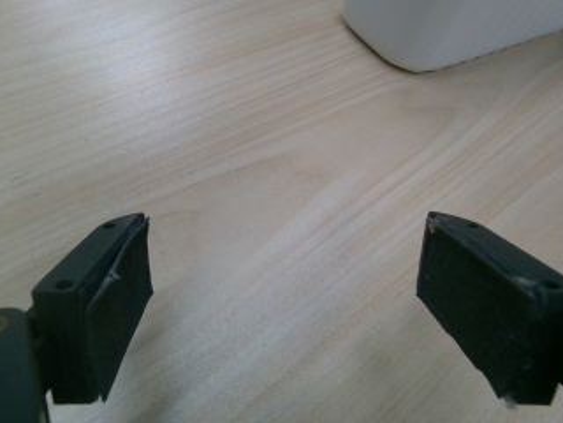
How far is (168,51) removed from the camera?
0.603 feet

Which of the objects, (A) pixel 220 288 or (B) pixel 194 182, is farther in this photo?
(B) pixel 194 182

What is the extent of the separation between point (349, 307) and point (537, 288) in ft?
0.22

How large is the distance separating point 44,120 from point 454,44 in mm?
188

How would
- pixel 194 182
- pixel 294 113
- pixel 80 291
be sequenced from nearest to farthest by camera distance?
pixel 80 291 → pixel 194 182 → pixel 294 113

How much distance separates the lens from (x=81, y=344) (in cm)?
6.3

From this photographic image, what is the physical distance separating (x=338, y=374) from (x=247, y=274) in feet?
0.14

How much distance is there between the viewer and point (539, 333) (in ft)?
0.23

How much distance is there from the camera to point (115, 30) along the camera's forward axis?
0.612ft

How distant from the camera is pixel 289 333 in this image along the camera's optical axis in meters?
0.12

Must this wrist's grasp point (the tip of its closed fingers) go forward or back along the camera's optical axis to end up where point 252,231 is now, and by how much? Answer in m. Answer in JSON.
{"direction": "forward", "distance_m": 0.024}

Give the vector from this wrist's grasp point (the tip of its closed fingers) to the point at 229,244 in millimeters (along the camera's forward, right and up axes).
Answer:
(20, -17, -4)

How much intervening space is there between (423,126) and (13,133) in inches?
6.97

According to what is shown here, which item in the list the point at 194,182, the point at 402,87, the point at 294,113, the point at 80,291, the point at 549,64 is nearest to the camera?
the point at 80,291

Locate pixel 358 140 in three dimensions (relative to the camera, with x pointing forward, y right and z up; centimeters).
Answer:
(17.1, 3.3, 3.1)

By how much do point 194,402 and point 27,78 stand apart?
15.4 cm

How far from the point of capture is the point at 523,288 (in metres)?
0.07

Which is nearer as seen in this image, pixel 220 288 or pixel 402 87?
pixel 220 288

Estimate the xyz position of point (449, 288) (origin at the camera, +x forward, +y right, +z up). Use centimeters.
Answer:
(8.9, 3.7, -1.7)

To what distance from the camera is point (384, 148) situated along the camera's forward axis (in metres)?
0.17

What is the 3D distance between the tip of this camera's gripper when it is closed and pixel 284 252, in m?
0.02

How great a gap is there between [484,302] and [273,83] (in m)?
0.14

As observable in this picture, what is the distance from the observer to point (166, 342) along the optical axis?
0.11 m

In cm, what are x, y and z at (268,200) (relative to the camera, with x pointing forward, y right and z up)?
(14.6, -0.5, 0.4)

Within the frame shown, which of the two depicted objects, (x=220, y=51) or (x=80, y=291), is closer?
(x=80, y=291)

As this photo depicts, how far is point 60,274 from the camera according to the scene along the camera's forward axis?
66mm

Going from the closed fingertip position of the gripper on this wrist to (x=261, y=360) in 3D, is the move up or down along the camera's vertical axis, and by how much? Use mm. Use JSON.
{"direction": "down", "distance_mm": 37}
